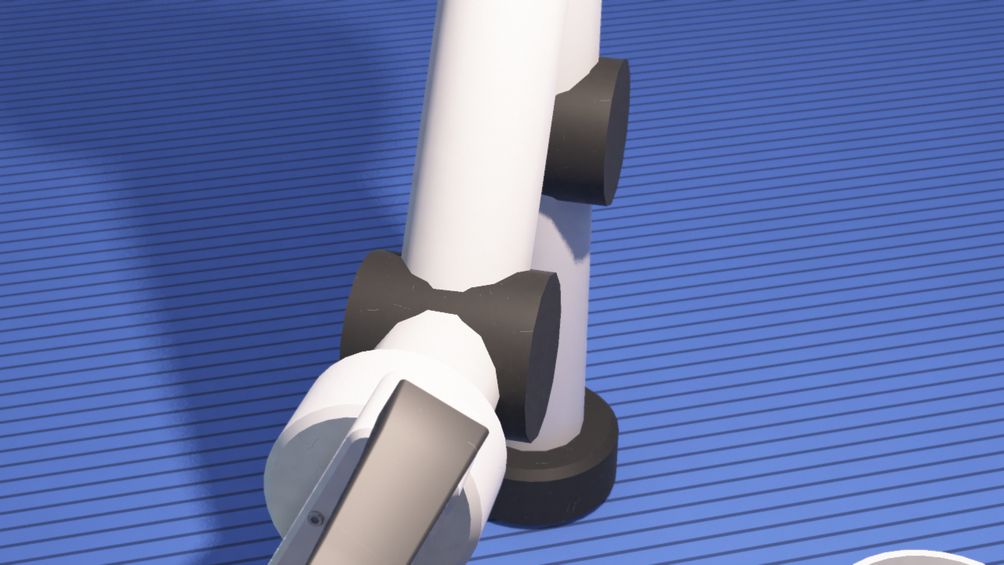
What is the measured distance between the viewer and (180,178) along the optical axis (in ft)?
3.52

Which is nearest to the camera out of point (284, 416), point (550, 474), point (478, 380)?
point (478, 380)

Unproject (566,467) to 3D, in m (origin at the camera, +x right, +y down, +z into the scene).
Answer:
(0.031, 0.088, 0.772)

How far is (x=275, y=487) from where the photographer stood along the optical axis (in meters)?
0.52

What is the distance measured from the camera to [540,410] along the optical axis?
0.62m

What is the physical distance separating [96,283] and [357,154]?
8.50 inches

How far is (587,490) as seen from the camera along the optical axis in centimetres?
78.2

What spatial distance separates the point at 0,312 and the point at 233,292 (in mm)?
134

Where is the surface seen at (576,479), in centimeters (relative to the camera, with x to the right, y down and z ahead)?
(3.6, 9.4, 77.4)

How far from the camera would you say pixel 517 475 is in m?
0.77

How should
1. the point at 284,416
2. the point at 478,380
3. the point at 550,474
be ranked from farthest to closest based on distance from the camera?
the point at 284,416 → the point at 550,474 → the point at 478,380

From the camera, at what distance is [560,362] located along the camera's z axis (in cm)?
75.6

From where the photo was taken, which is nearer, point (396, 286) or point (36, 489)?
point (396, 286)

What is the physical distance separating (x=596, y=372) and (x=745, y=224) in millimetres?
189

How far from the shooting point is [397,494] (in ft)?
1.37

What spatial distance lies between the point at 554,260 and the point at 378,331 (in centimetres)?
15.1

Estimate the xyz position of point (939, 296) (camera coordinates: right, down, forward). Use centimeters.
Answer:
(25.9, 0.8, 95.9)

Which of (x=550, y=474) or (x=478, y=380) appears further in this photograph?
(x=550, y=474)

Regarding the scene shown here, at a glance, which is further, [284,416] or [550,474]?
[284,416]

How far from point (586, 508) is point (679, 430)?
8.8 centimetres

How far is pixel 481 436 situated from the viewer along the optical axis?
17.32 inches

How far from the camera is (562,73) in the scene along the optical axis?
675 mm

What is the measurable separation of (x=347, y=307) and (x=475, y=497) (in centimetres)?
11.3
